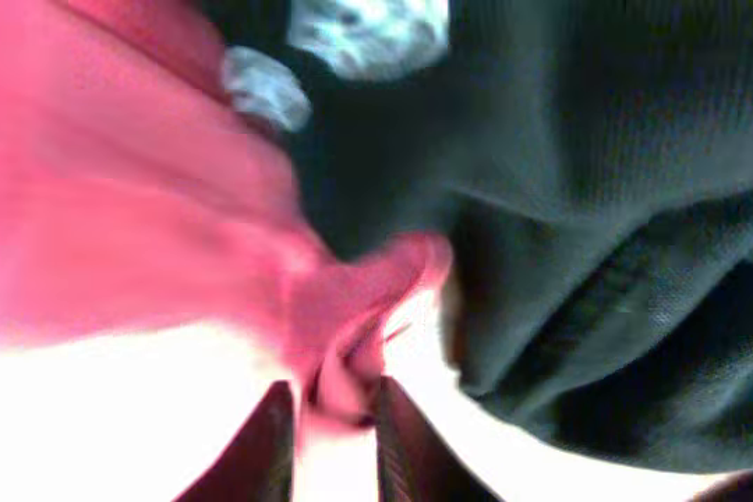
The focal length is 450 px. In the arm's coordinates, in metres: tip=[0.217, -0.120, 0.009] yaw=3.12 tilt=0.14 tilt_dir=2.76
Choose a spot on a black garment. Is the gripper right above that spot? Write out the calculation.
Black garment: at (576, 147)
Spot straight below the gripper: (323, 364)
Error right in the image ≈ 0.034 m
Error up in the image ≈ 0.059 m
Image right, in the arm's axes = (cos(yaw), sin(yaw)) = (cos(3.12), sin(3.12)) = (-1.000, 0.022)
Image up, in the arm's axes = (-sin(yaw), cos(yaw)) = (-0.022, -1.000)
Move = error right × image right + error up × image up = 0.034 × (-1.000, 0.022) + 0.059 × (-0.022, -1.000) = (-0.035, -0.058) m
Target = tip + move = (0.217, -0.120) + (-0.035, -0.058) = (0.182, -0.178) m
Length of the move = √((-0.035)² + (-0.058)²) = 0.068 m
Lined up (within 0.02 m)? 0.068 ≥ 0.02, so no
